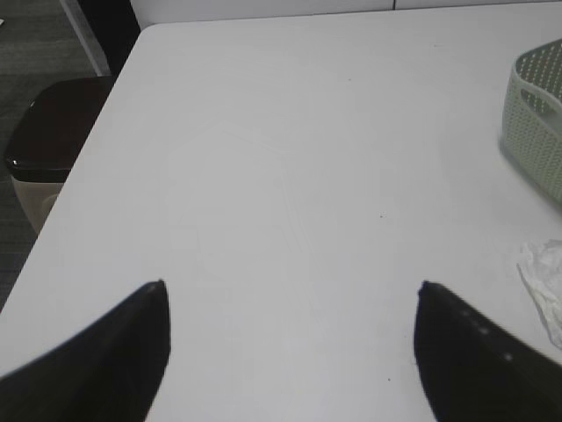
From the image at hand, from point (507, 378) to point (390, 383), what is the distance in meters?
0.260

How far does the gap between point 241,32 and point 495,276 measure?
0.462 meters

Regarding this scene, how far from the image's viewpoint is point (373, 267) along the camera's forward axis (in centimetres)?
37.0

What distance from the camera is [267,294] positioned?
35.8 centimetres

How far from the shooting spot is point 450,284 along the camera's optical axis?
35.7 cm

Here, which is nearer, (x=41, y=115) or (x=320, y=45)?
(x=320, y=45)

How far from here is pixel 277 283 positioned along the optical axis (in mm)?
363

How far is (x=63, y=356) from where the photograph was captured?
0.081m

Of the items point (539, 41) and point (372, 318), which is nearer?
point (372, 318)

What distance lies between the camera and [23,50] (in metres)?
1.895

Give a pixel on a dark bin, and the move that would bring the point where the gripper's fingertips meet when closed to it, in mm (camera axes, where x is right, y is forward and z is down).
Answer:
(48,132), offset (-427, 667, -153)

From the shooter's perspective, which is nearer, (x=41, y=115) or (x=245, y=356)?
(x=245, y=356)

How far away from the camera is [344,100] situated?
1.685 feet

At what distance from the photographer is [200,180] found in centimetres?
44.1

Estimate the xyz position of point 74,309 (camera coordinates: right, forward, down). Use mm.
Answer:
(-171, 355, 91)

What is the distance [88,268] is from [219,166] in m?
0.159

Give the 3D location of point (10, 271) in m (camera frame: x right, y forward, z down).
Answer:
(-0.729, 1.159, 0.192)

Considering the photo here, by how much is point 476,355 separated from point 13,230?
55.85 inches
